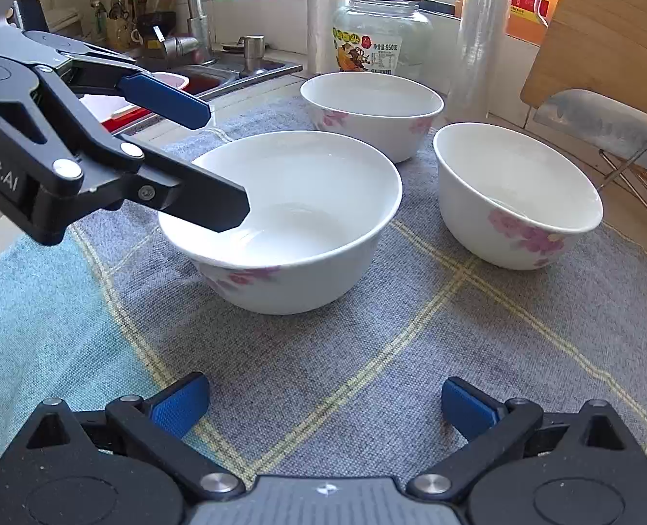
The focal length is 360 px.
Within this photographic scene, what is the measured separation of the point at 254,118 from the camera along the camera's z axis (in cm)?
32.7

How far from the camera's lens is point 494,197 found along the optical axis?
231 mm

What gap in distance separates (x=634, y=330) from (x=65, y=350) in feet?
1.114

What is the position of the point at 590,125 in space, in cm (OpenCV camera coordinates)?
(23.1, -12.7, 23.5)

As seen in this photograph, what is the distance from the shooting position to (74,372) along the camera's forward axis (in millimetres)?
143

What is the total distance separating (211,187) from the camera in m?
0.111

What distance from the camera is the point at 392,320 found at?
0.566 feet

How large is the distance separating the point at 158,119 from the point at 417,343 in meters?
0.357

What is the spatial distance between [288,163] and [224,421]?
14.0 cm

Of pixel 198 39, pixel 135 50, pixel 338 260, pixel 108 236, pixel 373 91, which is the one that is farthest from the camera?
pixel 135 50

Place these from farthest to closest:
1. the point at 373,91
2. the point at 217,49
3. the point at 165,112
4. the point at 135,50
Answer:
1. the point at 135,50
2. the point at 217,49
3. the point at 373,91
4. the point at 165,112

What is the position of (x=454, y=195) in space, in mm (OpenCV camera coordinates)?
(67, -36, 176)

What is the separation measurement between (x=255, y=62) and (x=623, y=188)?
1.619 ft

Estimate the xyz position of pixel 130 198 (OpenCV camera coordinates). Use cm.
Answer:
(-5.5, -1.9, 9.2)

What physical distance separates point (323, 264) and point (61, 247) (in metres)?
0.204

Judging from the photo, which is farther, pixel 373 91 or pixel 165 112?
pixel 373 91

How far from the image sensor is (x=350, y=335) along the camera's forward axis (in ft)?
0.547

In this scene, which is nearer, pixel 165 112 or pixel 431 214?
pixel 165 112

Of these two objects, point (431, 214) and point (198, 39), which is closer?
point (431, 214)

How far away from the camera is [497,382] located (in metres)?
0.148

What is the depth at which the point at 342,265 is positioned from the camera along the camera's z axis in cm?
13.1

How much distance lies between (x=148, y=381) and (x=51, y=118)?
11.8 centimetres

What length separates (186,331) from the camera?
0.164 m
